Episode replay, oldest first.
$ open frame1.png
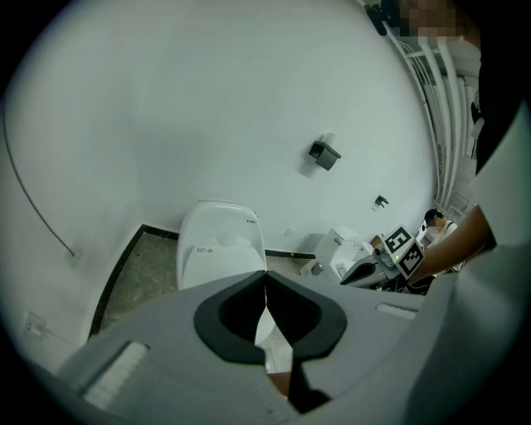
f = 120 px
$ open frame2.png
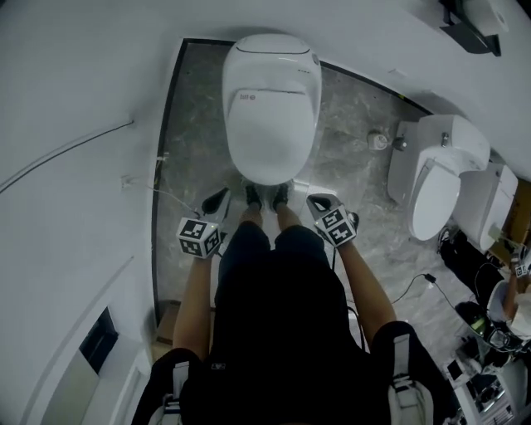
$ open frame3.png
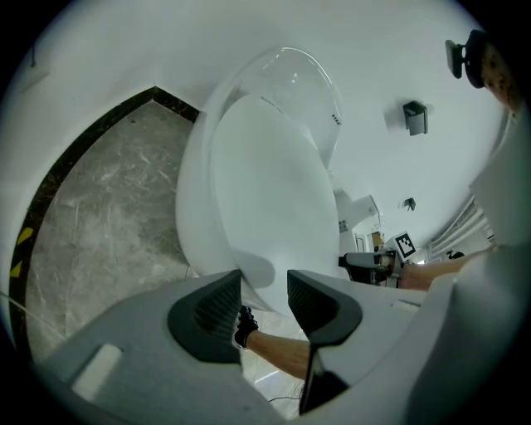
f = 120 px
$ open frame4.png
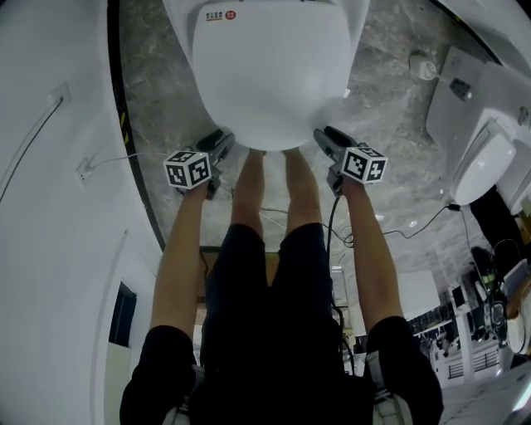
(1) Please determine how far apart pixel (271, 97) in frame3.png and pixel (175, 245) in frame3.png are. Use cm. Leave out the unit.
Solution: 57
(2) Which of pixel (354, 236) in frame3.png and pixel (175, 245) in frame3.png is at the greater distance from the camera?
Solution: pixel (354, 236) in frame3.png
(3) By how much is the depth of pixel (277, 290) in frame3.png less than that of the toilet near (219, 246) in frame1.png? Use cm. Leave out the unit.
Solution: 41
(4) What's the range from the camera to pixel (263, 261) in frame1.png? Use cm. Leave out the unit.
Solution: 62
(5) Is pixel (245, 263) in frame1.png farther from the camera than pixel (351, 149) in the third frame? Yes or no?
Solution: No
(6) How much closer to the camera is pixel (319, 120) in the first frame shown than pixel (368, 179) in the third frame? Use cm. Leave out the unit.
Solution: 18
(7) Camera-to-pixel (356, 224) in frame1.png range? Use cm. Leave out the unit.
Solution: 133
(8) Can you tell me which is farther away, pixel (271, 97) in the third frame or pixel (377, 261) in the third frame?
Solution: pixel (271, 97) in the third frame
